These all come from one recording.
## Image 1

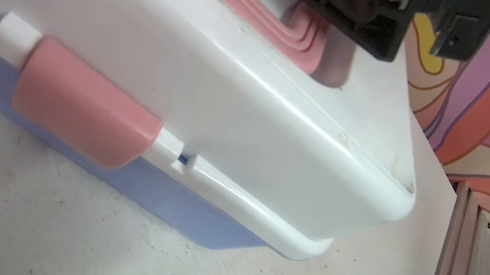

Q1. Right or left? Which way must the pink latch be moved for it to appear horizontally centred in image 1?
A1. right

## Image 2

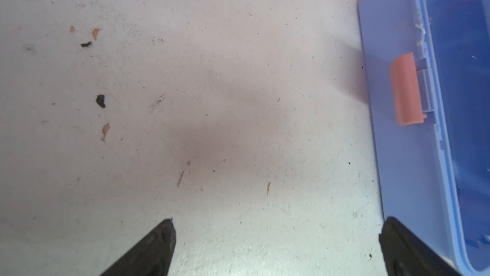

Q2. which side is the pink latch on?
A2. right

